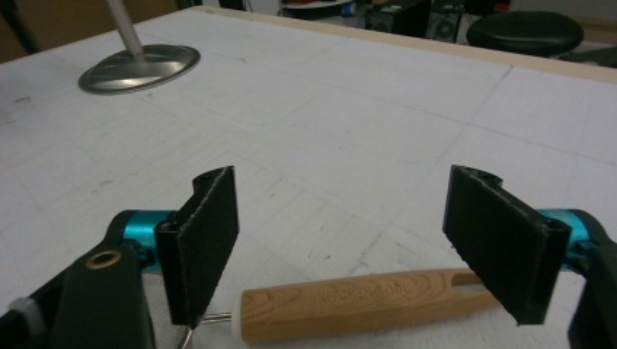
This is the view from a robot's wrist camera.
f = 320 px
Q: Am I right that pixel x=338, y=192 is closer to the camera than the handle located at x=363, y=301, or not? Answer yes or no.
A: no
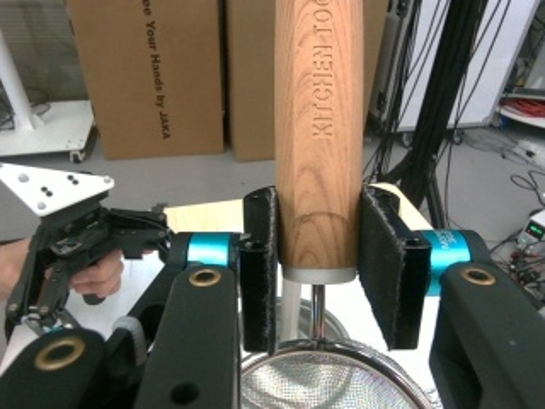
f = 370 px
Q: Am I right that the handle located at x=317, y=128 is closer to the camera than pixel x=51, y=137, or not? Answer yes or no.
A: yes
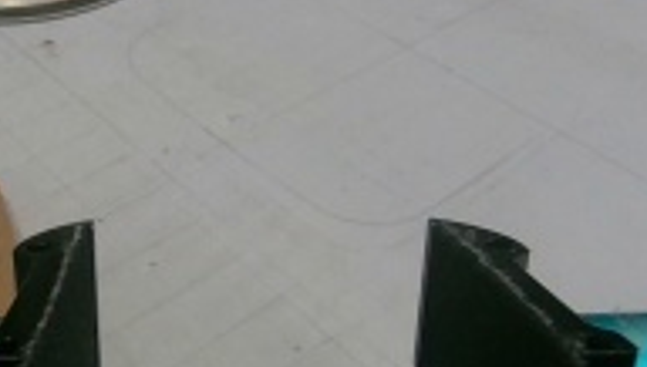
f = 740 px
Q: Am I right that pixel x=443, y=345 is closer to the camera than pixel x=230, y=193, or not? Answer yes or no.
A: yes
